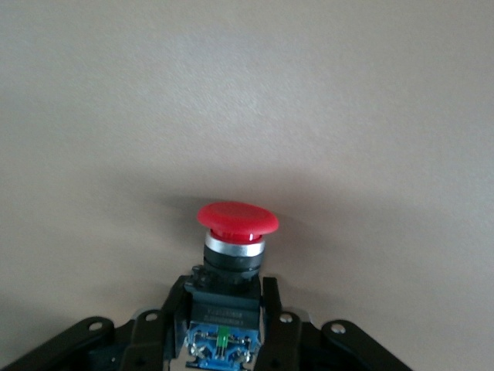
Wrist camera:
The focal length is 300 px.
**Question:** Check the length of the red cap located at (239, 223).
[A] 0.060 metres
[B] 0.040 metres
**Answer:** [B] 0.040 metres

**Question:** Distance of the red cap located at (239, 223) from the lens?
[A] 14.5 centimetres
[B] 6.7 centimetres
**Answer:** [A] 14.5 centimetres

